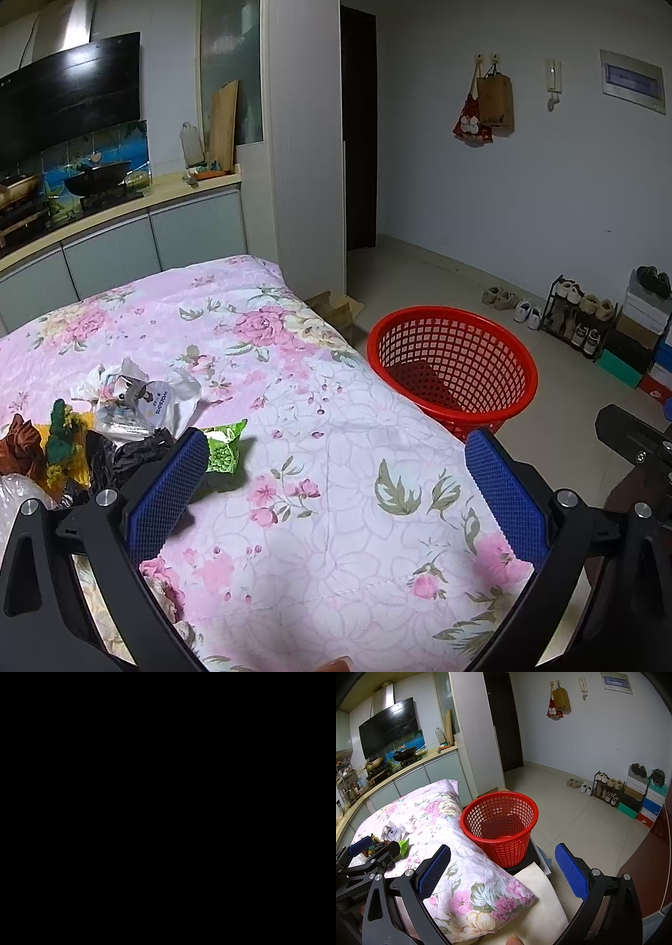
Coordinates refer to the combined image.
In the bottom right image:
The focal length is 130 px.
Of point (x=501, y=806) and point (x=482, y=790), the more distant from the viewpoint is point (x=482, y=790).
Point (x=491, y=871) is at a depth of 21 cm.
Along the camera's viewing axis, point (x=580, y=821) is 111 cm out.
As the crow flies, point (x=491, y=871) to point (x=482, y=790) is 113 cm.
